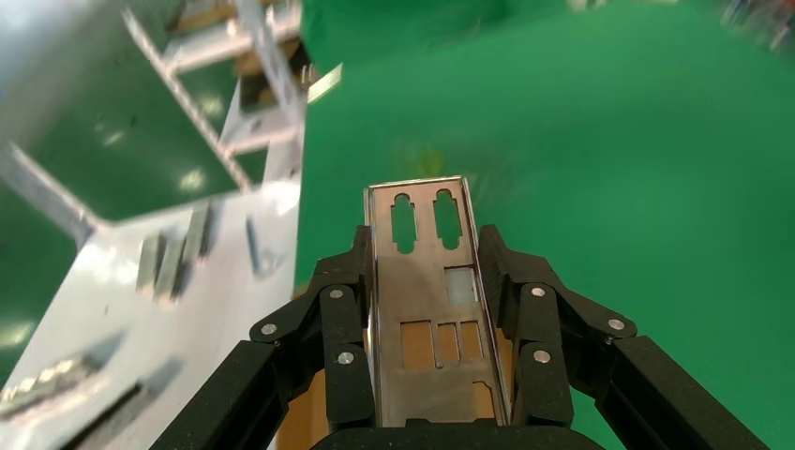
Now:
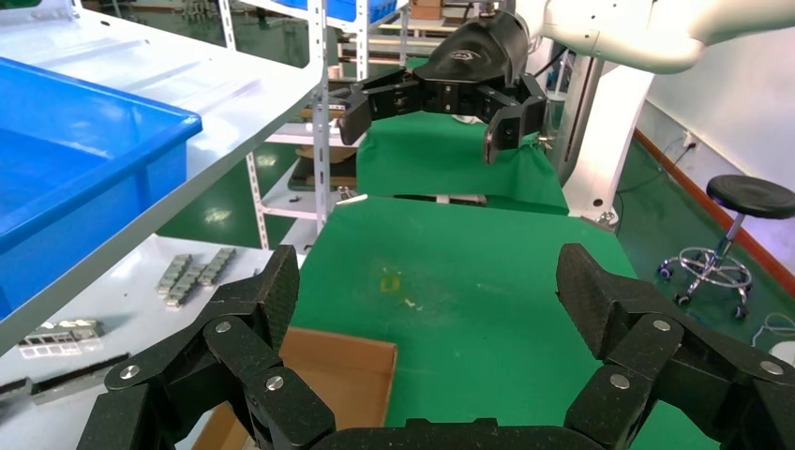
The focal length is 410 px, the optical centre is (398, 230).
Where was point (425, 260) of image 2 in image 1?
[459, 119]
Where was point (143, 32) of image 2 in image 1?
out of view
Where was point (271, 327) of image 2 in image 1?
on the gripper
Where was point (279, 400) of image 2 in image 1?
on the gripper
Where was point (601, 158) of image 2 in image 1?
out of view
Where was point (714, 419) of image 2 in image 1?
on the gripper
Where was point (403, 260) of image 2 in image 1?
[431, 129]
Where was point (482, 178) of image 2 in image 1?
[462, 8]
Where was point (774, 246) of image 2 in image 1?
out of view
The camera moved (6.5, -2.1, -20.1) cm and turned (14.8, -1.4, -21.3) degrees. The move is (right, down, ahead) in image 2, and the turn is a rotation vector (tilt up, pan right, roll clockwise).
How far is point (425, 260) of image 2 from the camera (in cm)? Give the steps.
Same point in image 1: (459, 119)
Lens distortion: small
Without the rotation = (459, 119) rotated by (-14.8, 1.4, 21.3) degrees = (483, 255)
Shift in x = 483 - 425 = 58 px
Pixels from centre = 483 - 398 = 85 px
Depth = (focal length × move right - pixels from centre × move ahead) / shift = (410 × 6.5 - 85 × (-20.1)) / 58 = (2665 - (-1708.5)) / 58 = 4373.5 / 58 = 75.4 cm
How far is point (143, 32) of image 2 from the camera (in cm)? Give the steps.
Same point in image 1: out of view, so can't triangulate
Depth by eye ≈ 72.5 cm
